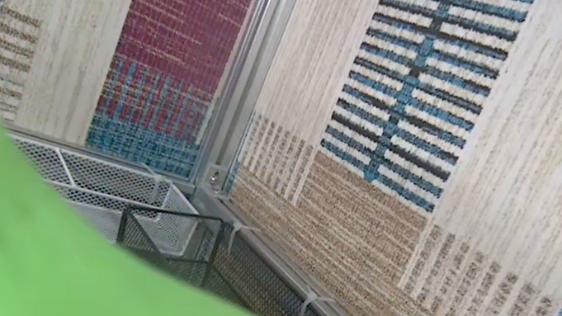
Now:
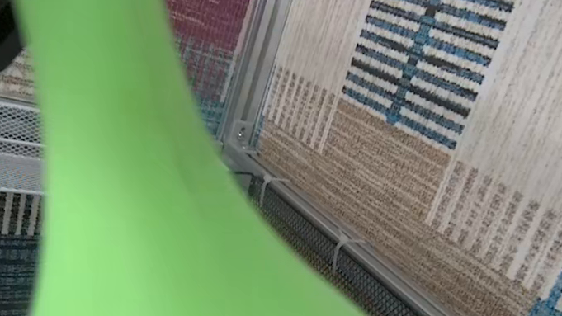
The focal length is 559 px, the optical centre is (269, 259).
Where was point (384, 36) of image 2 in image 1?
[366, 93]
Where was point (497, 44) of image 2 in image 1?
[480, 110]
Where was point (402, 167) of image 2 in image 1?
[377, 226]
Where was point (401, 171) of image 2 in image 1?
[376, 230]
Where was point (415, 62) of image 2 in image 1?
[396, 121]
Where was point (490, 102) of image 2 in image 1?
[471, 168]
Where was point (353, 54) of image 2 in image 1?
[334, 108]
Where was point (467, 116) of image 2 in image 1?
[446, 180]
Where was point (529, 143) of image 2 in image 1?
[509, 213]
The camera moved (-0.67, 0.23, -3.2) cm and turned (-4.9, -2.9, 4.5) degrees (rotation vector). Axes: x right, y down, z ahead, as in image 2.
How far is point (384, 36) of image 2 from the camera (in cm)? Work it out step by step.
Same point in image 1: (366, 93)
Lens distortion: small, but non-square pixels can throw off triangulation
Depth by eye ≈ 55.2 cm
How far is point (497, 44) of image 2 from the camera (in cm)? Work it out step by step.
Same point in image 1: (480, 110)
Lens distortion: small, but non-square pixels can throw off triangulation
Depth by eye ≈ 45.8 cm
